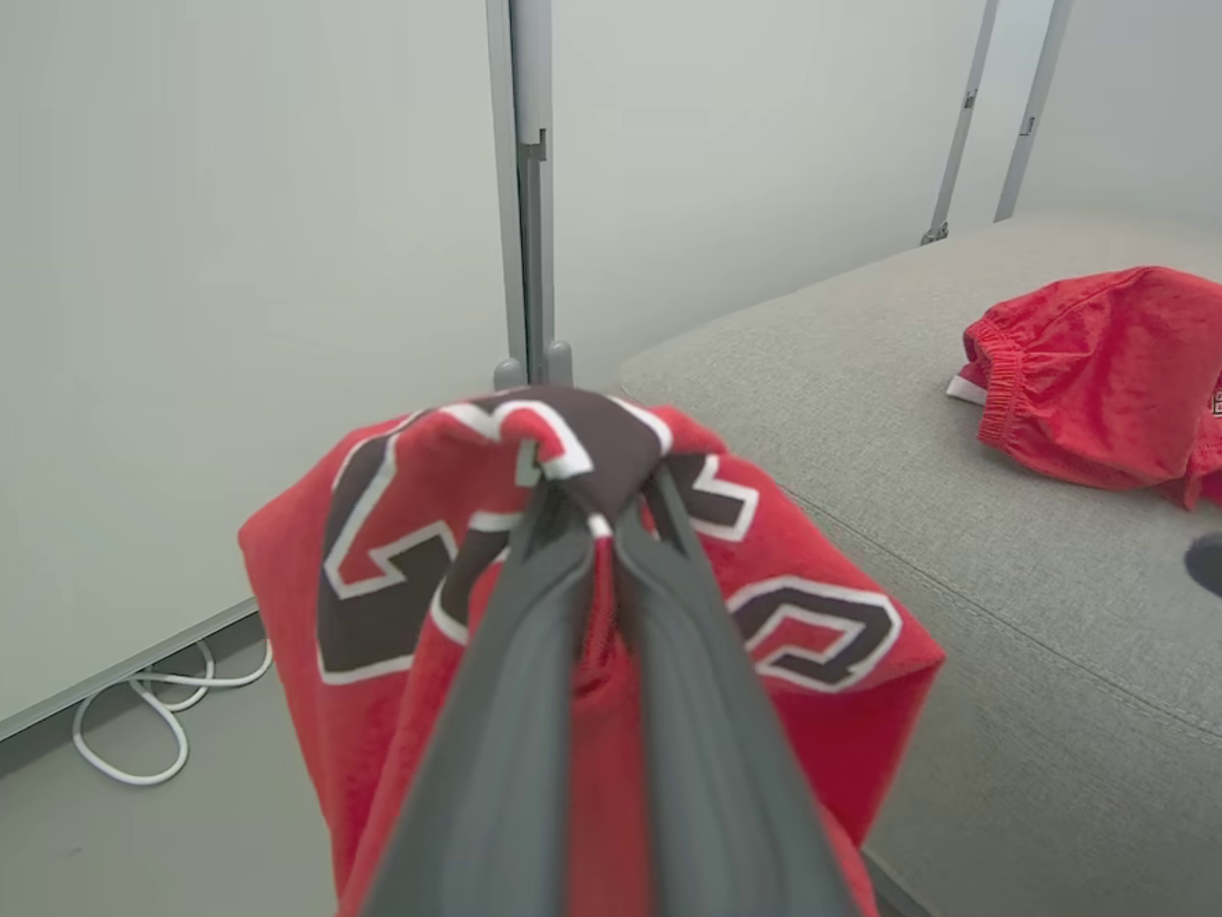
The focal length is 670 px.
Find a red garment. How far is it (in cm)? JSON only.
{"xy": [1109, 357], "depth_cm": 39.9}
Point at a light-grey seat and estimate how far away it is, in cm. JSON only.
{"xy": [1078, 811], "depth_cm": 32.5}
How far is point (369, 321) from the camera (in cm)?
68.0
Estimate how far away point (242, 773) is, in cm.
61.8
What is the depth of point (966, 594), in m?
0.373
